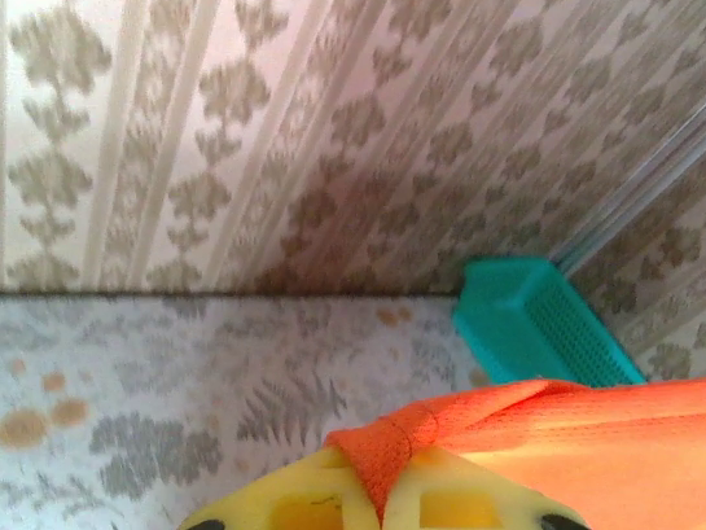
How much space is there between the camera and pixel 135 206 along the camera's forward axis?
0.547 m

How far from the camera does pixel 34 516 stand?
441mm

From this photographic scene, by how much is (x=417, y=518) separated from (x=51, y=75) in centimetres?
47.4

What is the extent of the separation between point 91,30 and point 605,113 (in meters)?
0.631

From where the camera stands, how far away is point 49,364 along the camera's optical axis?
1.749 feet

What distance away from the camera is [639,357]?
0.856 metres

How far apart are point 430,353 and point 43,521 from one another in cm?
54.1

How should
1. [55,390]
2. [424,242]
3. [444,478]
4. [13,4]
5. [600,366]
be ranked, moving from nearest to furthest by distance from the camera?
1. [444,478]
2. [13,4]
3. [55,390]
4. [424,242]
5. [600,366]

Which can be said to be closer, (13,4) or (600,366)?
(13,4)

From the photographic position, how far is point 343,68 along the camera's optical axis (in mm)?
504

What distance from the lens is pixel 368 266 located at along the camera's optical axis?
2.580 feet

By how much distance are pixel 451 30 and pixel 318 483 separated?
0.526 meters

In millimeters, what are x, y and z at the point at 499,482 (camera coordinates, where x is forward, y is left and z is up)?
(70, -21, -31)

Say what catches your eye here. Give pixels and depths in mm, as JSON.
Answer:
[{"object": "t-shirt", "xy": [400, 442], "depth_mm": 85}]

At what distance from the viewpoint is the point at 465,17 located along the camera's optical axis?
1.658ft

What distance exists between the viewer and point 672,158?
801 millimetres

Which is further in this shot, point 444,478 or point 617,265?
point 617,265

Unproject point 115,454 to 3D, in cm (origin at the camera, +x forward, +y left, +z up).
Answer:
(50.2, 23.5, -18.8)
